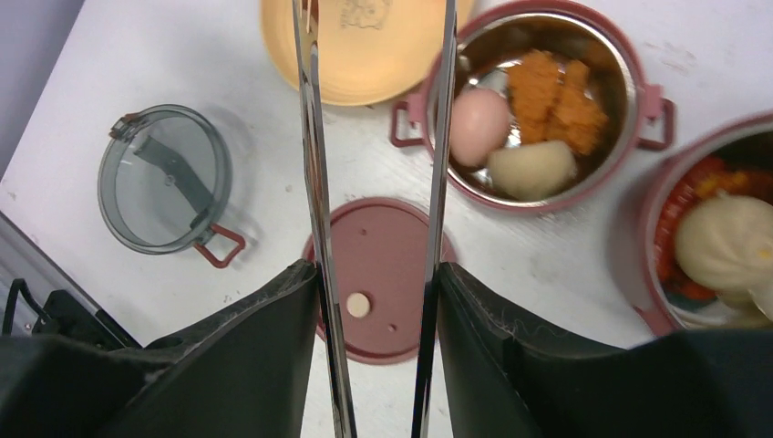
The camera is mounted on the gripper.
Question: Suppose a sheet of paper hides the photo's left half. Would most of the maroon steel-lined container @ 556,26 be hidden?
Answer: no

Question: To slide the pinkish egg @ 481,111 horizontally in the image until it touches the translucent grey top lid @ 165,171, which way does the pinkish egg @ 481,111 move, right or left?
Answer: left

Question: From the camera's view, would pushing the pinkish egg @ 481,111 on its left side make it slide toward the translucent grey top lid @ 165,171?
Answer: no

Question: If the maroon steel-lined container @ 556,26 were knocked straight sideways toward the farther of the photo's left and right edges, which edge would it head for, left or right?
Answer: left

